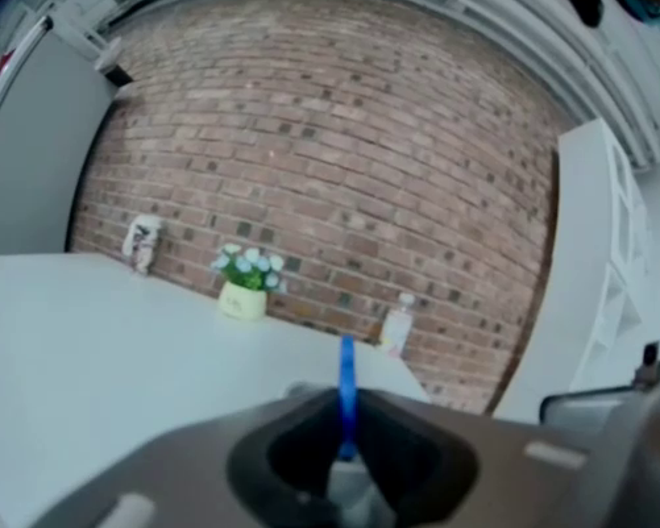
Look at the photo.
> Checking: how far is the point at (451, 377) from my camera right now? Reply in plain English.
Close to 58.1 cm.
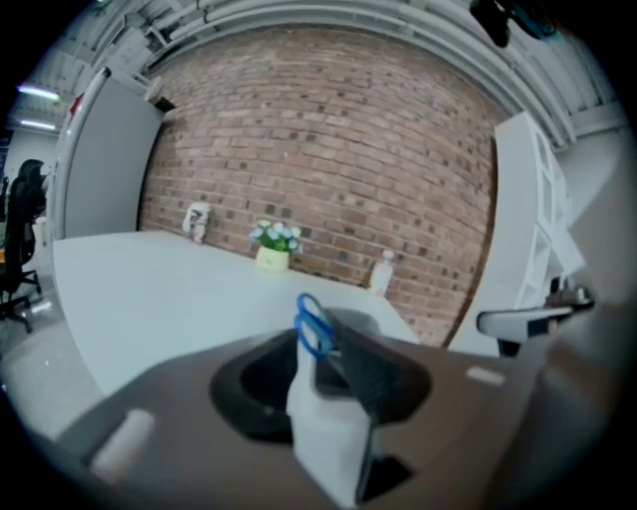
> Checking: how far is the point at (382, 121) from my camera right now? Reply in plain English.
Close to 52.1 cm.
